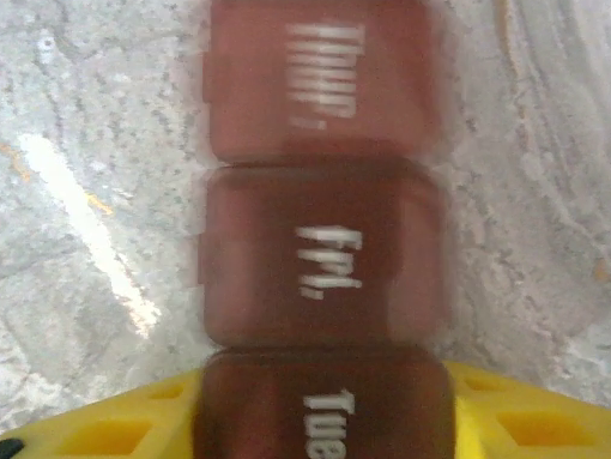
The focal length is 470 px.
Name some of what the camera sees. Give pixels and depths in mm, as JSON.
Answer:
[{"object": "containers", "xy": [322, 246], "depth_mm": 72}]

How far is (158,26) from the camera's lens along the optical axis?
9.4cm

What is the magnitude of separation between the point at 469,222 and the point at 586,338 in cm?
3.4

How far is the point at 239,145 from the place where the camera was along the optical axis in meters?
0.07

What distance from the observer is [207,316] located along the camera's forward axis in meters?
0.07

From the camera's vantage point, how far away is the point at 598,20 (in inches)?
3.63

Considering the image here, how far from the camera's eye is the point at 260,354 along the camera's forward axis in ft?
0.24

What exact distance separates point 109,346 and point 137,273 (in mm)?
16

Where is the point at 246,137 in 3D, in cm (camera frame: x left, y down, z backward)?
(0.9, -1.4, -7.2)

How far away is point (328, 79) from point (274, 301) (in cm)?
3.5

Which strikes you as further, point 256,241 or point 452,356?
point 452,356

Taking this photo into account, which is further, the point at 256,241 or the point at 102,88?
the point at 102,88

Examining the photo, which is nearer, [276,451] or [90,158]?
[276,451]

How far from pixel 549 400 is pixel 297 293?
0.04 metres

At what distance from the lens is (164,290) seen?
0.10 meters

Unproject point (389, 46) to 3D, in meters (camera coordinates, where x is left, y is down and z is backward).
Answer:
(-0.013, -0.028, -0.071)

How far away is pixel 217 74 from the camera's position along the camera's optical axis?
0.07 metres

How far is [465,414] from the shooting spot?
0.07 m
